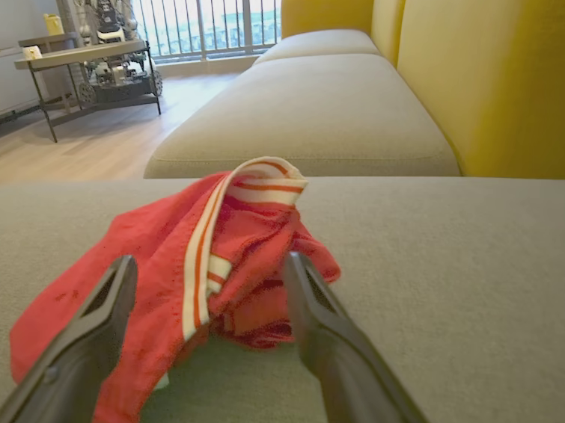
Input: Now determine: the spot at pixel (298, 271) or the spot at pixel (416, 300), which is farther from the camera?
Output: spot at pixel (416, 300)
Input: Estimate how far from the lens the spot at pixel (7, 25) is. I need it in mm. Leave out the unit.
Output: 2542
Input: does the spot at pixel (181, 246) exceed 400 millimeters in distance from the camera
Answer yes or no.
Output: no
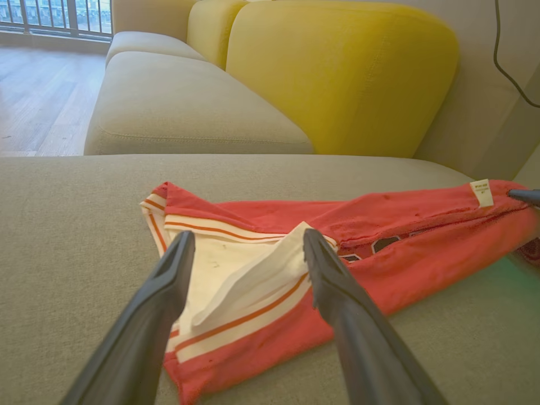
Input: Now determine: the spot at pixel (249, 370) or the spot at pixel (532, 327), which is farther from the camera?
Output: spot at pixel (532, 327)
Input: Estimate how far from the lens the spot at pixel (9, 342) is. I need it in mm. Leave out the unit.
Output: 150
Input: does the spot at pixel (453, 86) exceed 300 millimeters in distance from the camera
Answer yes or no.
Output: yes
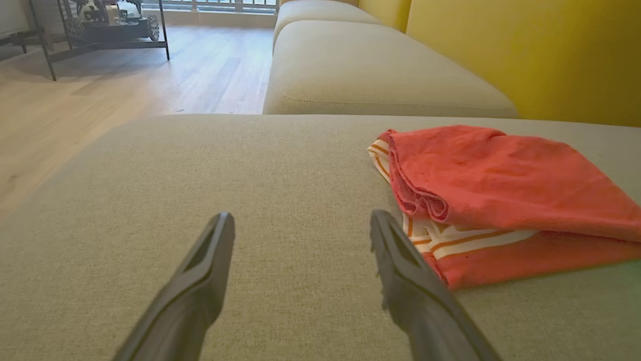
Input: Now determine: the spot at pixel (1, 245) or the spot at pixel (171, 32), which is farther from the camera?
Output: spot at pixel (171, 32)
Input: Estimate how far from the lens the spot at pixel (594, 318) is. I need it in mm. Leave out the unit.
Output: 241
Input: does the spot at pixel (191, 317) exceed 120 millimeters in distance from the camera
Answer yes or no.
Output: no
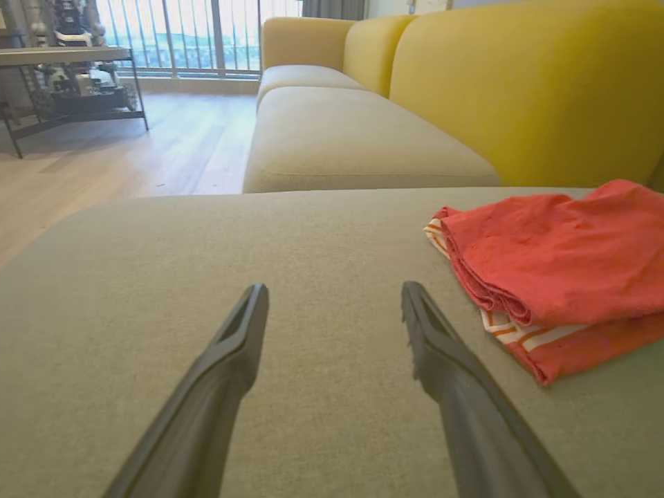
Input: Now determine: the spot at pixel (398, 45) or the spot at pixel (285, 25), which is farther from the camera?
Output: spot at pixel (285, 25)
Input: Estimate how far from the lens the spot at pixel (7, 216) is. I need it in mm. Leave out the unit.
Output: 1131
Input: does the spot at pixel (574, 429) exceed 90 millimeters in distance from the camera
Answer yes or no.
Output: yes
